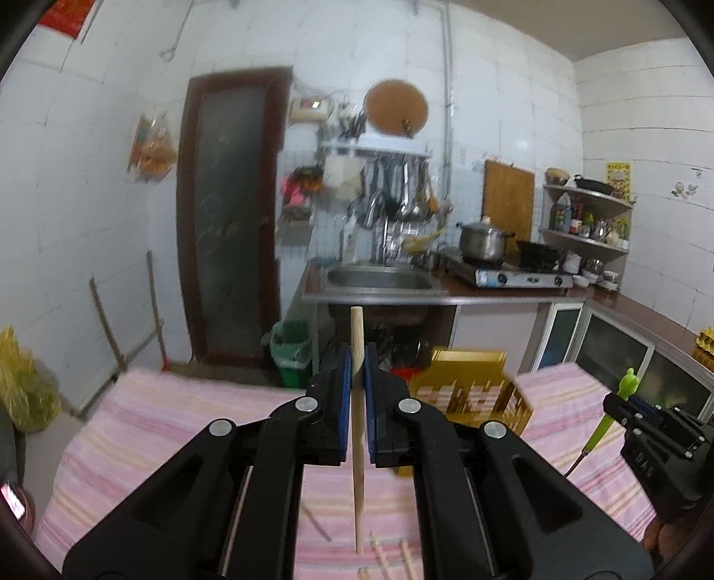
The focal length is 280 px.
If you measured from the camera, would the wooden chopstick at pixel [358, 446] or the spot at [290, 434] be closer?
The spot at [290, 434]
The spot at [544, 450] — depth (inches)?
Roughly 12.0 in
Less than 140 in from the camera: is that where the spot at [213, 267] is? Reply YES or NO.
YES
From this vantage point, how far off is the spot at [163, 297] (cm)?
Roughly 149.0 cm
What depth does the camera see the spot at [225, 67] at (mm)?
Roughly 1119 mm
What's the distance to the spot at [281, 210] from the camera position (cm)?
Roughly 142.4 cm
